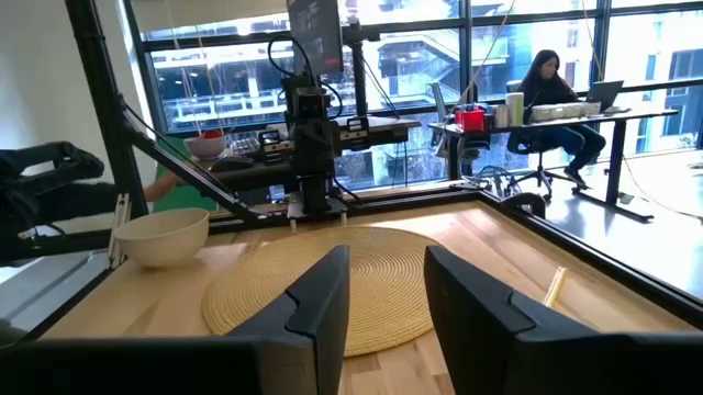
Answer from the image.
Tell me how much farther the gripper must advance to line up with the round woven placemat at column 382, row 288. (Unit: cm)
29.1 cm
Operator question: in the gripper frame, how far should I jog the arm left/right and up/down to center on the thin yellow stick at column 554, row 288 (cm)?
right by 22.2 cm and down by 19.2 cm
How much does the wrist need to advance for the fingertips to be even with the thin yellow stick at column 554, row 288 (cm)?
26.5 cm
